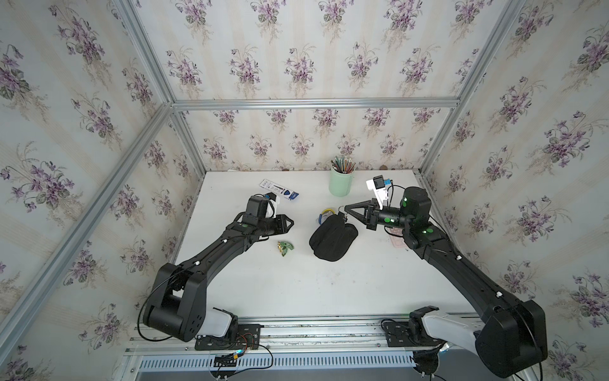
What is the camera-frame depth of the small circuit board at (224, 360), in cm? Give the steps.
Actual size ≈ 7.2 cm
Edges: (212, 361), (236, 360)
Size in pixels = √((236 - 212)² + (361 - 360)²) = 24 px
Focal length ≈ 230 px
Distance from the camera = focal length × actual size / size in pixels = 230 × 7.2 / 24 = 69.0 cm
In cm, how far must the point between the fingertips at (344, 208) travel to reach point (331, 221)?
6.8
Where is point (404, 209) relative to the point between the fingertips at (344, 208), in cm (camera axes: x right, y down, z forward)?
14.0, -0.5, -9.8
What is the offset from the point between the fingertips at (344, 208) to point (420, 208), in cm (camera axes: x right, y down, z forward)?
16.3, -1.1, -14.1
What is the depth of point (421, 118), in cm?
105.6
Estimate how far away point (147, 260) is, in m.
0.845
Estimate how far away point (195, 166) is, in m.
1.201
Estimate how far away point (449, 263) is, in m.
0.508
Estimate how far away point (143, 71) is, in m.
0.819
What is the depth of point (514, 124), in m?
0.764
